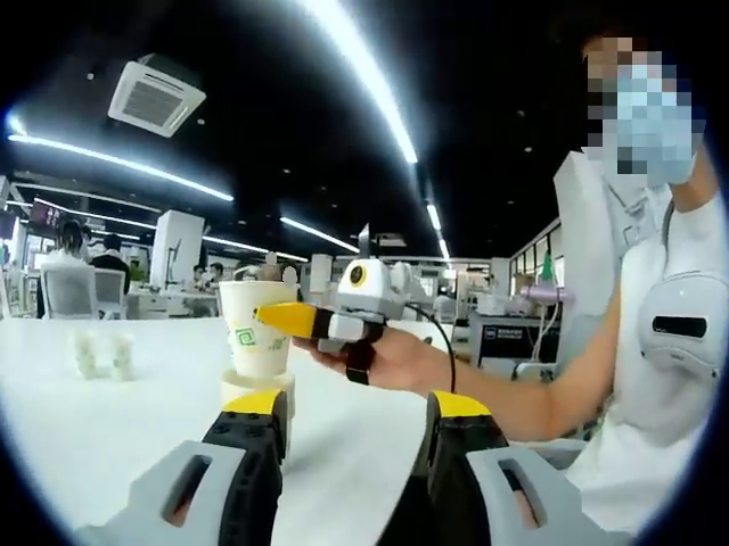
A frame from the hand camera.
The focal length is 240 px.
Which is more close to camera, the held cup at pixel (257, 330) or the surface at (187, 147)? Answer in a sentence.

Depth-wise, of the held cup at pixel (257, 330) and the surface at (187, 147), the nearer is the held cup at pixel (257, 330).

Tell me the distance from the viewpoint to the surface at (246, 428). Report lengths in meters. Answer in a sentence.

From where the picture was taken, the surface at (246, 428) is about 0.068 meters away.

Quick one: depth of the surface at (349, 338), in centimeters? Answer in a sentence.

The z-distance from the camera to the surface at (349, 338) is 22.4 centimeters.

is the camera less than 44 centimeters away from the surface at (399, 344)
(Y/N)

Y

